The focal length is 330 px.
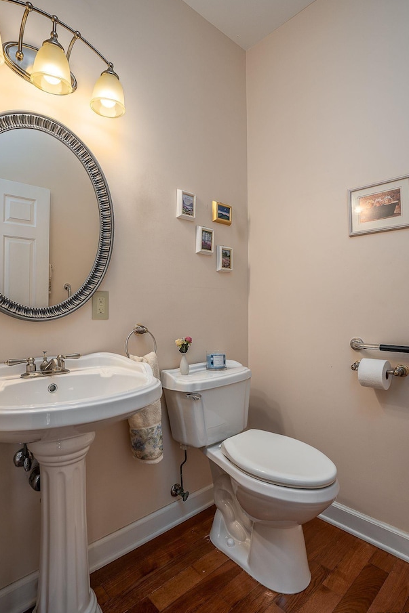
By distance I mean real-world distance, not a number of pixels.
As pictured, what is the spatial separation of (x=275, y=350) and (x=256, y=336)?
0.54 ft

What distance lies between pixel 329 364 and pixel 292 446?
52 centimetres

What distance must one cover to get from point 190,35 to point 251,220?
1052mm

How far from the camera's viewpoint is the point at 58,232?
4.30 ft

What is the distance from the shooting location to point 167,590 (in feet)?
4.22

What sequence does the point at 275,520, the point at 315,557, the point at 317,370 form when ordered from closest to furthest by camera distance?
the point at 275,520 < the point at 315,557 < the point at 317,370

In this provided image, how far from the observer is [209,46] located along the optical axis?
1889mm

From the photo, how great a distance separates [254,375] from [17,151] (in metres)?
1.67

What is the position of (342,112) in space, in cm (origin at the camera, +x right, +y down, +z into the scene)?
(71, -99, 167)

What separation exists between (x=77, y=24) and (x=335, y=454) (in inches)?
90.8

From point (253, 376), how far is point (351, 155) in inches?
53.3

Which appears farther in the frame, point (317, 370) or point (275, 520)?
point (317, 370)

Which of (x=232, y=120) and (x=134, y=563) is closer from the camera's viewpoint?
(x=134, y=563)

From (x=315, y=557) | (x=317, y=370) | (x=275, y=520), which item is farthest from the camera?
(x=317, y=370)

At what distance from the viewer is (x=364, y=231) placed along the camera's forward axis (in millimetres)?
1581

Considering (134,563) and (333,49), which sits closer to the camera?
(134,563)

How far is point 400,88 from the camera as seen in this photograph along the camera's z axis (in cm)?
147

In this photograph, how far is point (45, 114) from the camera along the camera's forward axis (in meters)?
1.27

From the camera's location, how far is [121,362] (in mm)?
1329

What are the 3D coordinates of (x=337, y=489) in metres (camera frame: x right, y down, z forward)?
(0.48, 0.67, 1.20)

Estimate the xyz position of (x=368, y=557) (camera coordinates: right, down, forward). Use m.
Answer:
(0.72, 1.11, 1.45)

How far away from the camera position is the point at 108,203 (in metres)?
1.43

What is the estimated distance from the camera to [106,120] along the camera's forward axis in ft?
4.74
